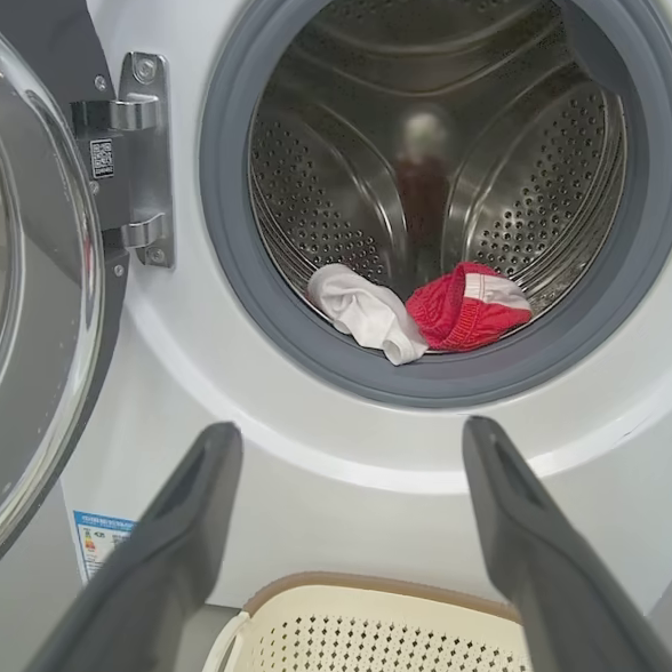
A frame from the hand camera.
gripper aperture needed for the white garment at pixel (x=361, y=306)?
(A) 1.3 in (B) 2.0 in (C) 3.1 in
B
What's the biggest dimension of the white garment at pixel (x=361, y=306)?
(A) 4.5 in (B) 8.0 in (C) 2.5 in
A
So which is further, the white garment at pixel (x=361, y=306) or the basket at pixel (x=366, y=669)?
(A) the basket (B) the white garment
A
Find the depth of the red garment at pixel (x=468, y=306).
(A) 19.6 in (B) 38.5 in (C) 9.9 in
A
